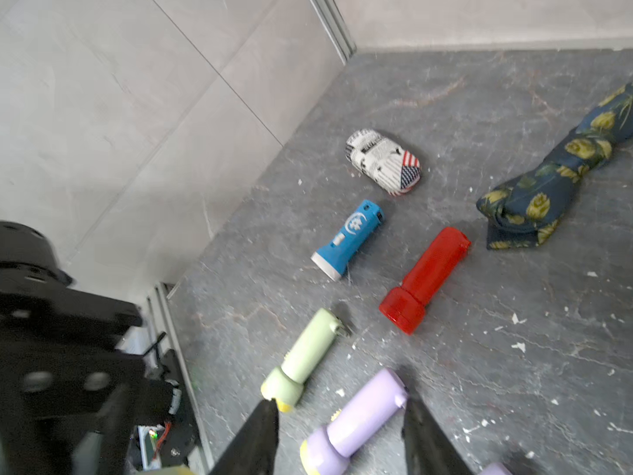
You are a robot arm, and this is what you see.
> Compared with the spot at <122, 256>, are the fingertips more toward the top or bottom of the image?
Bottom
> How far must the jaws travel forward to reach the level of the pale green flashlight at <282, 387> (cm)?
17.6 cm
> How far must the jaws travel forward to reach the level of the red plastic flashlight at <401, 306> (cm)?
18.7 cm
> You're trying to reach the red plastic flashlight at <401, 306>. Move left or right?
Right
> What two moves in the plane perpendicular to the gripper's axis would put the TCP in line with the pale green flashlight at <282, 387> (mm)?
75 mm left, 206 mm down
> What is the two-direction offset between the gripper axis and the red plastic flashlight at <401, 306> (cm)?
5.8 cm right, 10.5 cm down
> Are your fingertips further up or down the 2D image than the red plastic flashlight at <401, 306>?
Down
